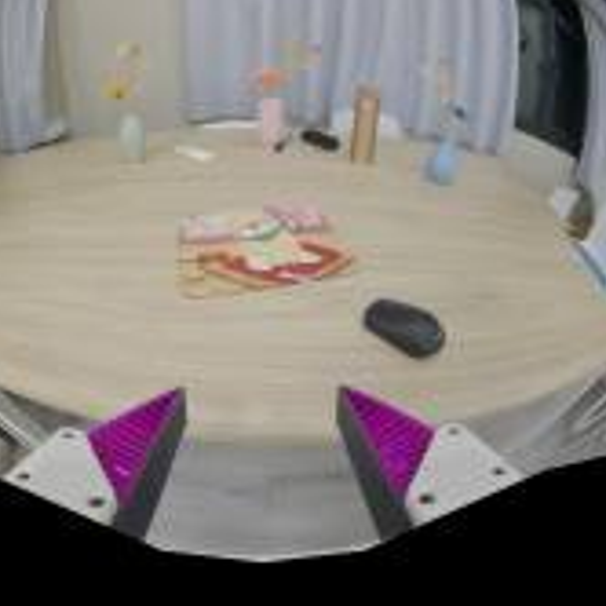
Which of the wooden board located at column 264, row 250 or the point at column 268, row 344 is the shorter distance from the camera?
point at column 268, row 344
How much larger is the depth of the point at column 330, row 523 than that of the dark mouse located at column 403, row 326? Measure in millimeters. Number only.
472
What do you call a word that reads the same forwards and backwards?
A word that reads the same in both directions is called a palindrome.
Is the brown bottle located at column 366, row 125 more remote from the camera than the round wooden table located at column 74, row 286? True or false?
true
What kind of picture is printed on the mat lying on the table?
A cartoon animal
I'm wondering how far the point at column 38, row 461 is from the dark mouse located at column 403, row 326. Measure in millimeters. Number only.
366
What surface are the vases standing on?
A light wooden tabletop
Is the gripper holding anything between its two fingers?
No, the gripper's fingers are open and empty.
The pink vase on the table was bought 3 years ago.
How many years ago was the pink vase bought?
The pink vase was bought 3 years ago.
